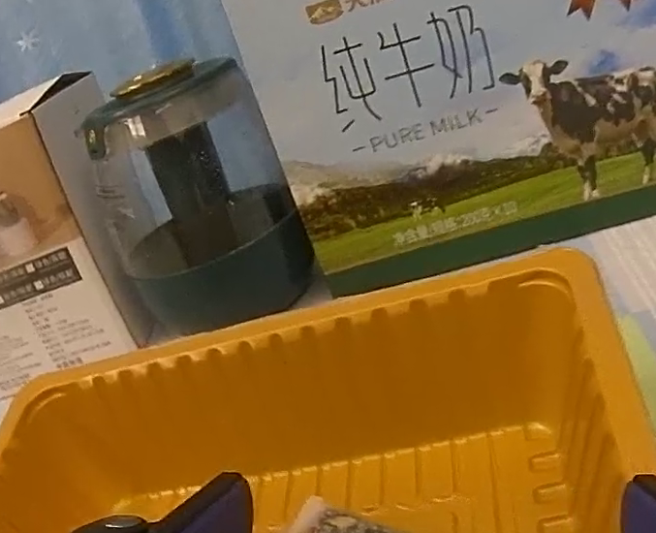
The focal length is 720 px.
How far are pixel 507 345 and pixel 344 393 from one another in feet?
0.23

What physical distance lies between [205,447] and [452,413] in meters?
0.12

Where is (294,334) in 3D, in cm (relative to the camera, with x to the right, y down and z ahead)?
(-1.4, 2.8, 29.5)

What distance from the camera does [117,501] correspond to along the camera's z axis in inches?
13.43

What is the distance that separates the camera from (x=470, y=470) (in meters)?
0.28

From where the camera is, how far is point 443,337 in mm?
283

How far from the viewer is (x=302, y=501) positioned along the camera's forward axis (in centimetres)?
30.3

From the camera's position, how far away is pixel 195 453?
0.33 m

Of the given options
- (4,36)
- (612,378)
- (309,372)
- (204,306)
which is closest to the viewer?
(612,378)

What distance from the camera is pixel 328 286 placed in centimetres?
45.2

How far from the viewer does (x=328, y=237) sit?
43.9cm

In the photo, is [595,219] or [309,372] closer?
[309,372]

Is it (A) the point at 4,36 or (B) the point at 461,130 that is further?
(A) the point at 4,36

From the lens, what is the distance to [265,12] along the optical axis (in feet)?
1.26

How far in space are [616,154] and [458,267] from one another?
11.9 cm

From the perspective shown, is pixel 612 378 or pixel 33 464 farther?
pixel 33 464

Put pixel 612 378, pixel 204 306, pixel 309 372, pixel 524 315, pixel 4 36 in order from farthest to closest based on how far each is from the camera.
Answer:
pixel 4 36 > pixel 204 306 > pixel 309 372 > pixel 524 315 > pixel 612 378

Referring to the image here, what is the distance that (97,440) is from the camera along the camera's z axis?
33.5cm

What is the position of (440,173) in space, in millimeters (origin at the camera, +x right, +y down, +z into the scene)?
(64, -54, 416)

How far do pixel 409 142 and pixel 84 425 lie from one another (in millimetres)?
233

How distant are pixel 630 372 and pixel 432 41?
0.24m

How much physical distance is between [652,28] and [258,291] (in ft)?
0.93

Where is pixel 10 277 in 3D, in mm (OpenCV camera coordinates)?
(-220, 5, 467)
